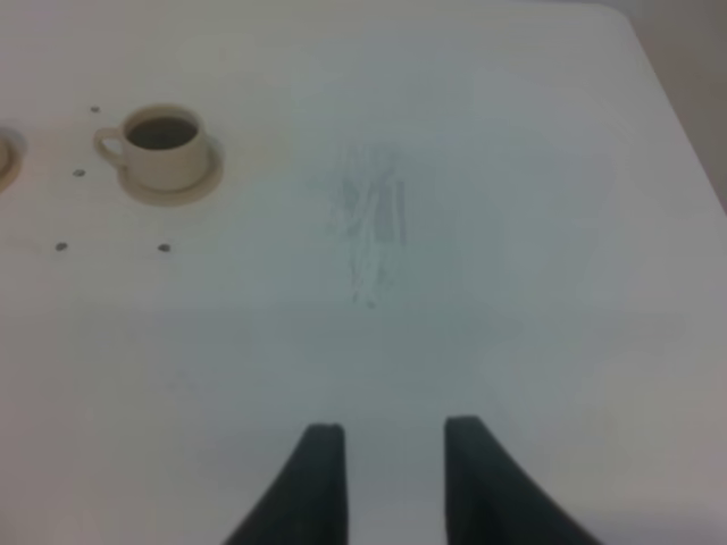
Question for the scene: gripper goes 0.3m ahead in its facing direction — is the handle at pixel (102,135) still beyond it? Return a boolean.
true

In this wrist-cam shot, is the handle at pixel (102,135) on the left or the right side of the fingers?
Left, judging by the image.

